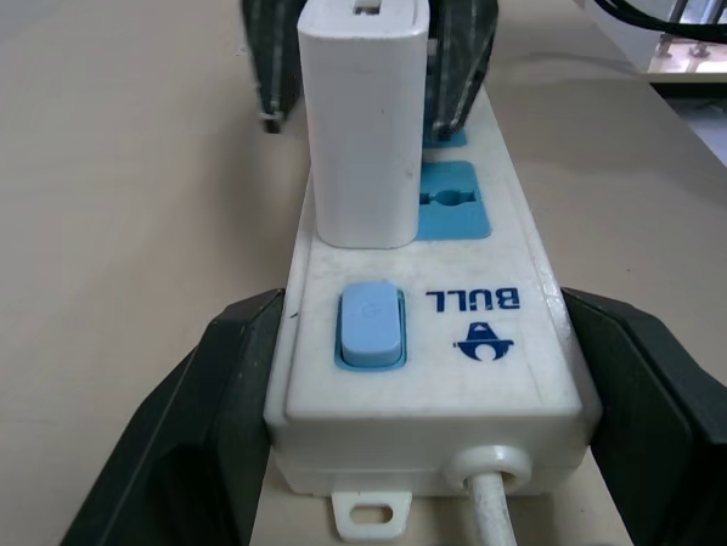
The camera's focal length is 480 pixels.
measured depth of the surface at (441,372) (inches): 3.3
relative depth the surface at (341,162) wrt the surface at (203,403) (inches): 1.1
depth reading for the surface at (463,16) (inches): 4.3
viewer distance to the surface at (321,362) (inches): 3.4
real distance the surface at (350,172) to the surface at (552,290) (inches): 1.9
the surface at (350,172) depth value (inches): 3.7
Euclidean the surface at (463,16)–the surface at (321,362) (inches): 3.4
